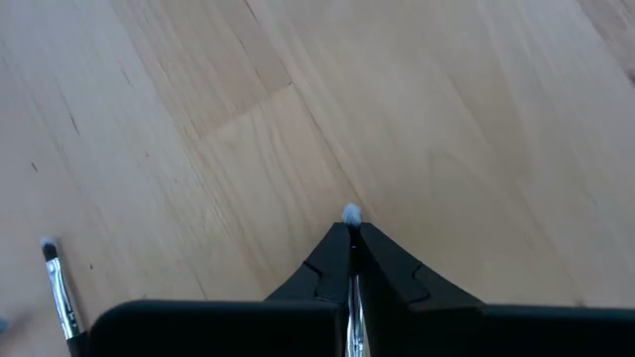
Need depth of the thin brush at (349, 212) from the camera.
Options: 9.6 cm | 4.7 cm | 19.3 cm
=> 9.6 cm
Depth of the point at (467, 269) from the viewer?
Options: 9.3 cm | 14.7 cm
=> 9.3 cm
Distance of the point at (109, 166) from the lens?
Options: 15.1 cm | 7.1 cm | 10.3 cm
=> 10.3 cm
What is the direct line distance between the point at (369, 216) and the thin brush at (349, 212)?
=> 0.6 cm
